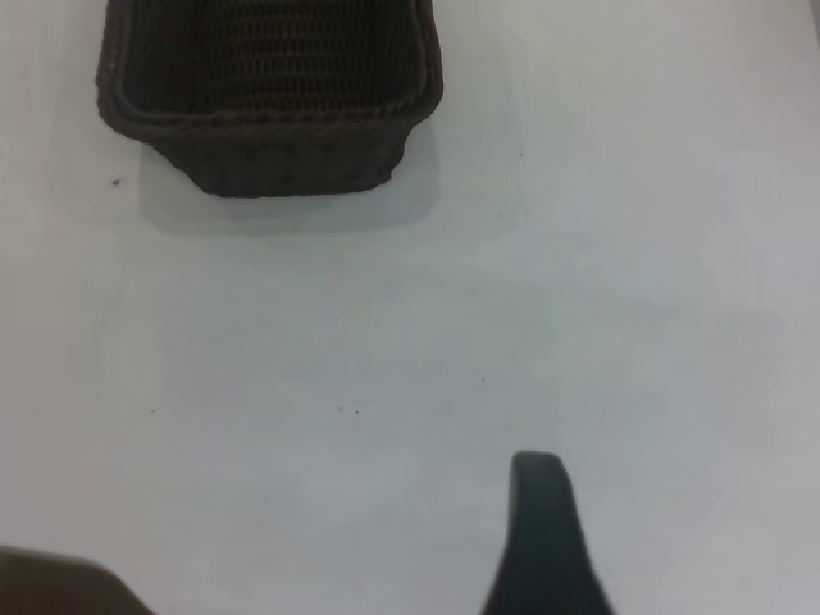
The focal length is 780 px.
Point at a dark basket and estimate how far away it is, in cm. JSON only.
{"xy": [265, 96], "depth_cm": 56.8}
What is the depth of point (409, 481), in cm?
43.6
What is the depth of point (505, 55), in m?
0.616
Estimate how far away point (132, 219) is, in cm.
51.6
